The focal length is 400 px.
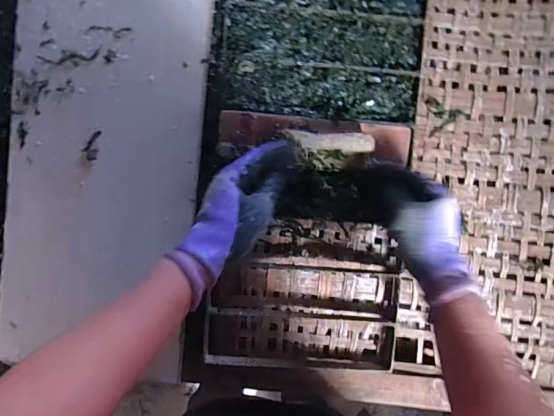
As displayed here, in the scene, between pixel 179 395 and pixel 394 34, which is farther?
pixel 179 395

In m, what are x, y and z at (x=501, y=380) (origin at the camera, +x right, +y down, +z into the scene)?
(0.178, 0.137, 0.318)

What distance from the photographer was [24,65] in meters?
0.480

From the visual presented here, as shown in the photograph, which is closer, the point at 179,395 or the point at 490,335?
the point at 490,335

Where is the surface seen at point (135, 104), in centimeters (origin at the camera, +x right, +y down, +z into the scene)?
(-16.3, -11.9, 46.2)

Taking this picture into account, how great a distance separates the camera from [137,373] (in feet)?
1.044

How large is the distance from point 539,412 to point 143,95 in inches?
18.79

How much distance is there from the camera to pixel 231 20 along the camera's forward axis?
18.02 inches

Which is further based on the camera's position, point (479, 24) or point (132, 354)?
point (479, 24)

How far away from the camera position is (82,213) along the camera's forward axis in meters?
0.478

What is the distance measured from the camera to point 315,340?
1.663 feet

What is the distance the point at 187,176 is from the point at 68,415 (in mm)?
260

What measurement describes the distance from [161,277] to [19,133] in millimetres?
300

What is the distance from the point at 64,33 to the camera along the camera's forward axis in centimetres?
47.5

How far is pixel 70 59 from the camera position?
1.558ft

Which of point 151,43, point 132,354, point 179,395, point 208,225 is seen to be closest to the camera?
point 132,354

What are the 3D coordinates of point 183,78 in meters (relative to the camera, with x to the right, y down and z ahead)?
(-0.107, -0.148, 0.459)

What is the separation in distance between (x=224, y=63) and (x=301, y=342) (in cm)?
35.0

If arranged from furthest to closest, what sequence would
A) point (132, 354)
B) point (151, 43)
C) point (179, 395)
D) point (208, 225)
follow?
point (179, 395), point (151, 43), point (208, 225), point (132, 354)

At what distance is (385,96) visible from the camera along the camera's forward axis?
1.560 feet

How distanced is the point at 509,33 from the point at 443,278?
33.6 centimetres

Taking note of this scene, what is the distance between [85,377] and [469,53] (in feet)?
1.738

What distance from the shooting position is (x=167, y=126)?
0.460 metres
